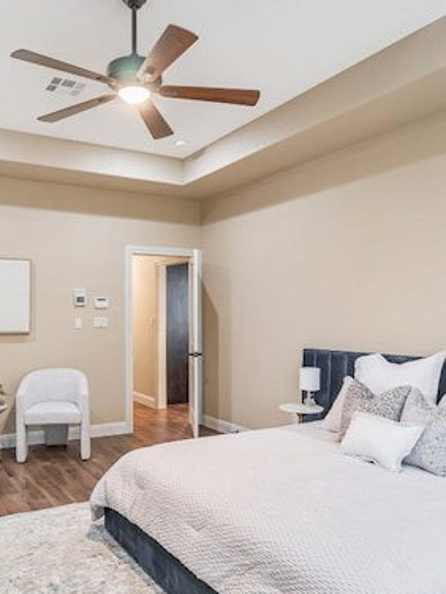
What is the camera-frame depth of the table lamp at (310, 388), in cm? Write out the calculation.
Edge pixels: (310, 366), (310, 405)
True size across the line of sight ≈ 32.9 cm
Apparent size = 405 − 366 = 39 px
Focal length ≈ 520 px
Depth = focal length × true size ÷ apparent size = 520 × 32.9 ÷ 39 = 438.7 cm
